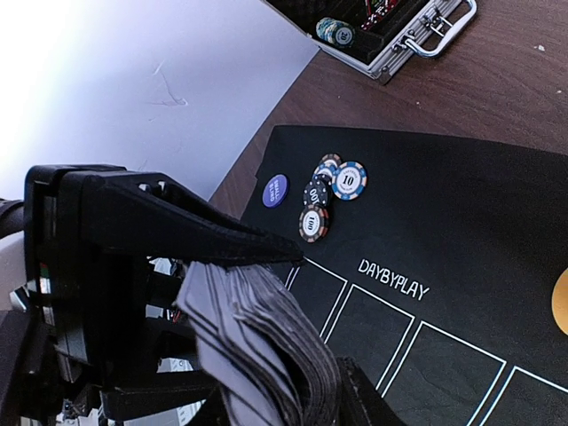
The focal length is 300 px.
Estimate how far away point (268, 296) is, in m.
0.087
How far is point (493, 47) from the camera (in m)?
0.218
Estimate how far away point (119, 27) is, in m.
0.398
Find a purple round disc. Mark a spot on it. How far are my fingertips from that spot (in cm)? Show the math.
Where the fingertips would meet: at (292, 372), depth ≈ 9.2 cm
Purple round disc: at (275, 193), depth ≈ 39.3 cm
Forward = object depth - fingertip depth = 39.3 - 9.2 = 30.1 cm
Right of the fingertips ≈ -1.8 cm
Down from the fingertips ≈ -7.8 cm
Straight-line distance = √(forward² + right² + down²) = √(30.1² + (-1.8)² + (-7.8)²) = 31.1 cm
